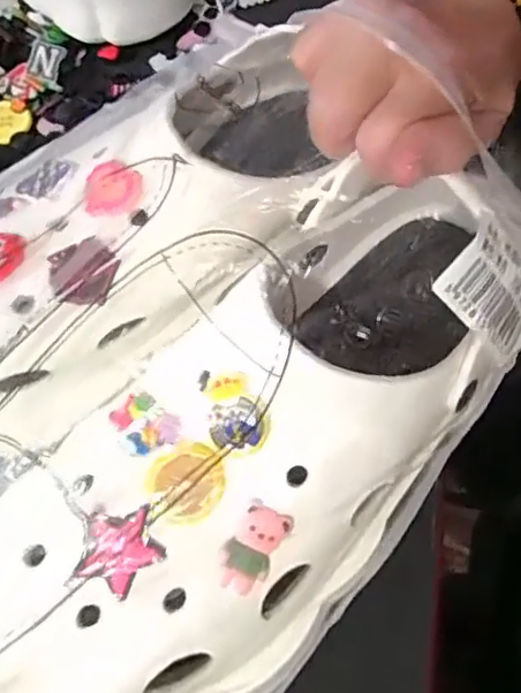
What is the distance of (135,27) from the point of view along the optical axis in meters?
0.408

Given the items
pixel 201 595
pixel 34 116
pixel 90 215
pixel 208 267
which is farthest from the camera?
pixel 34 116

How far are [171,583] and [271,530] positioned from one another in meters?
0.035

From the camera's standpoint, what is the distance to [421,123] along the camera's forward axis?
0.711 feet

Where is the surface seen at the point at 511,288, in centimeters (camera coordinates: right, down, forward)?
(9.6, -2.2, 23.8)

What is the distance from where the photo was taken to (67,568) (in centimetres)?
24.3

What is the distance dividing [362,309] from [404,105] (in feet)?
0.252

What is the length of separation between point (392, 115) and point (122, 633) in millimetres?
194

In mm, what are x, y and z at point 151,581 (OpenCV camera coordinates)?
(-32, 72, 244)

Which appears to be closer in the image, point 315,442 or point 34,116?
point 315,442

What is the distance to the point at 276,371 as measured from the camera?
0.233m

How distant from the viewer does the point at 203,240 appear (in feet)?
0.729

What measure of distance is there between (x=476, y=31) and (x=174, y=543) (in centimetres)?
21.7

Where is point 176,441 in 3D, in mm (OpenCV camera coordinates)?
(-26, 29, 244)

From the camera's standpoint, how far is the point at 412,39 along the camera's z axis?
21.2 cm

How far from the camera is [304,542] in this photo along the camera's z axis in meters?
0.249

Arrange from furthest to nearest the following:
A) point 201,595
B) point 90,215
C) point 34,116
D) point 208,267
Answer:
1. point 34,116
2. point 90,215
3. point 201,595
4. point 208,267

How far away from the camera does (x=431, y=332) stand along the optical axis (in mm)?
233

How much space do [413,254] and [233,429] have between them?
0.086 m

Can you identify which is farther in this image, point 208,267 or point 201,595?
point 201,595

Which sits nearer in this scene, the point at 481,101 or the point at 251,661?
the point at 481,101

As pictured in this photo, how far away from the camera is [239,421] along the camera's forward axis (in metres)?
0.238

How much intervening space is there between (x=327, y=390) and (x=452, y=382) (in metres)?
0.053
